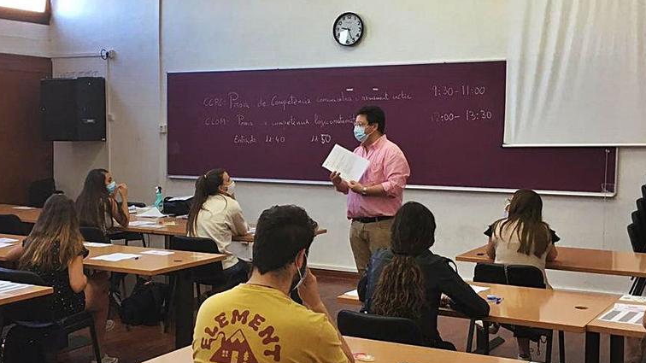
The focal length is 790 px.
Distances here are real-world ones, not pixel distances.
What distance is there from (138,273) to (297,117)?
429 cm

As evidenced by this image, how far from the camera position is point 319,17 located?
335 inches

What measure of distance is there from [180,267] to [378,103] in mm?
3944

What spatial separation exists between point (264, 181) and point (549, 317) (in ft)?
18.2

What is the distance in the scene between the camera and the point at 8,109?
389 inches

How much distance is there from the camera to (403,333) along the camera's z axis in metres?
3.23

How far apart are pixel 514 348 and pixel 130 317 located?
2715 mm

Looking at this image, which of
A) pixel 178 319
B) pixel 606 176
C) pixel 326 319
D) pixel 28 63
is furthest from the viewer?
pixel 28 63

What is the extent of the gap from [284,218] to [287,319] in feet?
1.11

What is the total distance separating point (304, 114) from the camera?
857 centimetres

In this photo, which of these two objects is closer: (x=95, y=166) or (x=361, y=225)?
(x=361, y=225)

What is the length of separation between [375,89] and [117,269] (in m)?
4.18

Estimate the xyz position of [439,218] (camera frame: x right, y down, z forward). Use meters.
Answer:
(1.16, 0.37, 7.98)

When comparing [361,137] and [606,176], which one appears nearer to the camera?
[361,137]

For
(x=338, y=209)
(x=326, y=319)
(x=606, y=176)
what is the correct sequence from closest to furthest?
(x=326, y=319), (x=606, y=176), (x=338, y=209)

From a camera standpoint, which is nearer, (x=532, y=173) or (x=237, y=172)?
(x=532, y=173)

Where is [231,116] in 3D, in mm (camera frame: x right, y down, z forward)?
(-1049, -740, 9022)

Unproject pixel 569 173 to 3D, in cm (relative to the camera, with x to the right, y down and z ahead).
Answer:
(223, -7, 736)

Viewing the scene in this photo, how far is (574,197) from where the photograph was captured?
737 cm

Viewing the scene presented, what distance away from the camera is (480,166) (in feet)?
25.3

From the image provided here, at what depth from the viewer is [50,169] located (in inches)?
411

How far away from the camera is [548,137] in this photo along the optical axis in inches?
291

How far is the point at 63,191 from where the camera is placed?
1039cm
